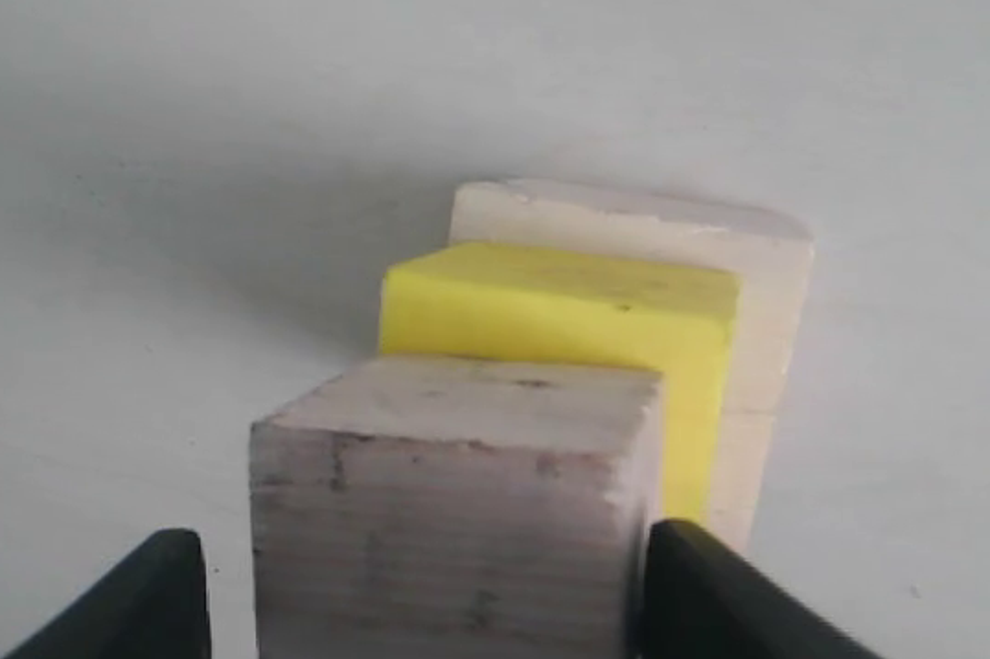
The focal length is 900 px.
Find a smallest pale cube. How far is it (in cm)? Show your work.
Location: (455, 508)
Opposite edges: (257, 571), (633, 596)
Apparent size = sqrt((633 - 257)**2 + (596 - 571)**2) = 377 px
Real size ~ 5.1 cm
Depth = focal length * real size / apparent size = 900 * 5.1 / 377 = 12.2 cm
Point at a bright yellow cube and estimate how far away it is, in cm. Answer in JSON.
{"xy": [471, 300], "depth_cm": 15.8}
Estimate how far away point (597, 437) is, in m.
0.11
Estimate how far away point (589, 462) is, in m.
0.11
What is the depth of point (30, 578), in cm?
40.7
